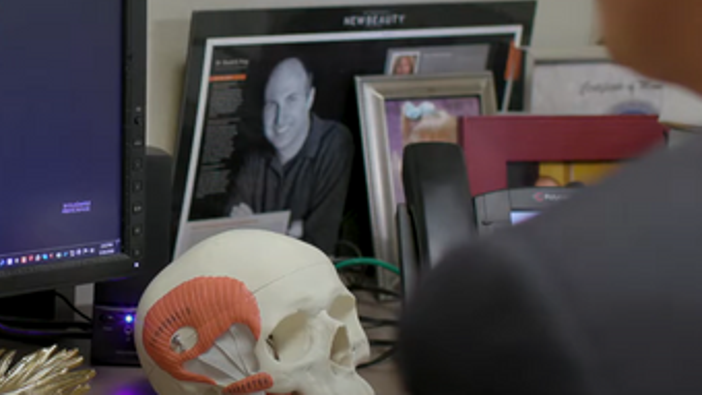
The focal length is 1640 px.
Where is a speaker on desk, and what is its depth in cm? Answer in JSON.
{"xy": [153, 261], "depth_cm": 150.2}
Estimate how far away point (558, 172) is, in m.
1.70
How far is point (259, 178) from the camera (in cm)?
166.2
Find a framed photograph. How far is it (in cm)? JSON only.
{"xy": [308, 106], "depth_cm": 168.0}
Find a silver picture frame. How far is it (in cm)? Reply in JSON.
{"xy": [385, 143], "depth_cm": 169.4}
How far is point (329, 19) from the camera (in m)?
1.68
